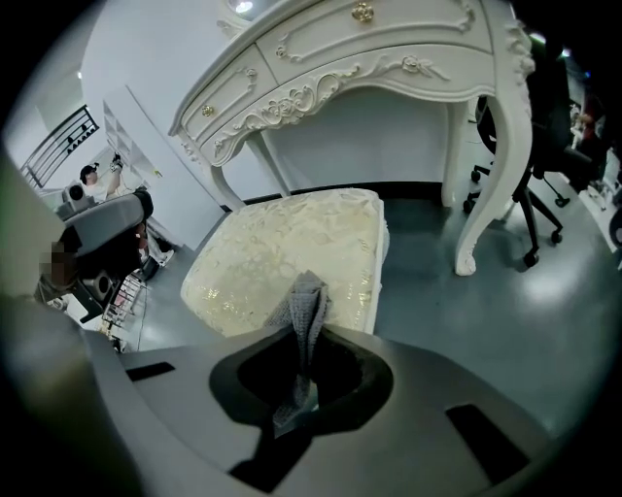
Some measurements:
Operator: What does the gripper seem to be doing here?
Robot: It seems to be wiping a cushioned stool with a cloth.
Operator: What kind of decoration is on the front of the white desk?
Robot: Carved flowers and scrolls
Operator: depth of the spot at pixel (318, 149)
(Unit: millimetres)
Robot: 680
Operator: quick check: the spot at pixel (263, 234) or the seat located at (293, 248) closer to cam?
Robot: seat located at (293, 248)
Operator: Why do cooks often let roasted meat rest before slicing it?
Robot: Resting helps the meat hold on to its juices when it is cut.
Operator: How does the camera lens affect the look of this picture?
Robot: It gives a wide fisheye view with curved lines and dark, rounded corners.
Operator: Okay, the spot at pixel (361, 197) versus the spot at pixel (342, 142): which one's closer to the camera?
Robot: spot at pixel (361, 197)
